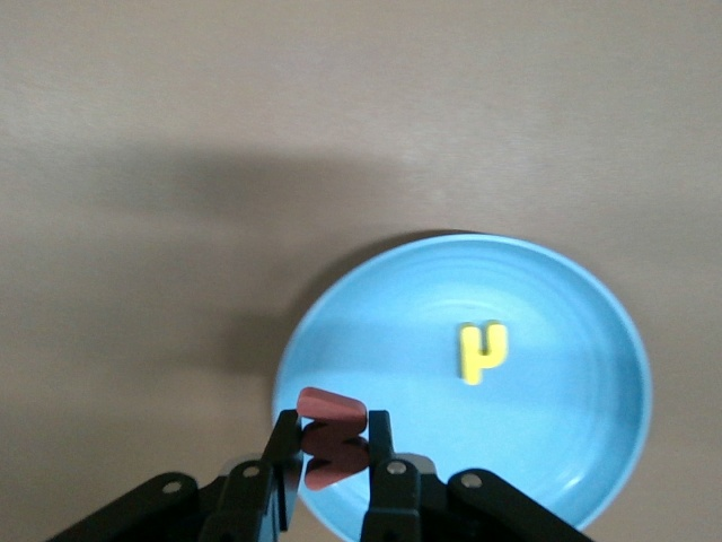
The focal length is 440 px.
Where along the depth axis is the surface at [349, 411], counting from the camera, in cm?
Around 14.4 cm.
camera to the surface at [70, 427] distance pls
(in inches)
Looks like 10.1 in.
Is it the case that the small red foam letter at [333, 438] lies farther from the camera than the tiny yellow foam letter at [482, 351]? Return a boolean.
false
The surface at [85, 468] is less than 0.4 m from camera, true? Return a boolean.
true
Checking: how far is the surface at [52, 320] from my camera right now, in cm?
Depth: 24.2 cm.
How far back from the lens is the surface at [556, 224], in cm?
That's 23.1 cm.
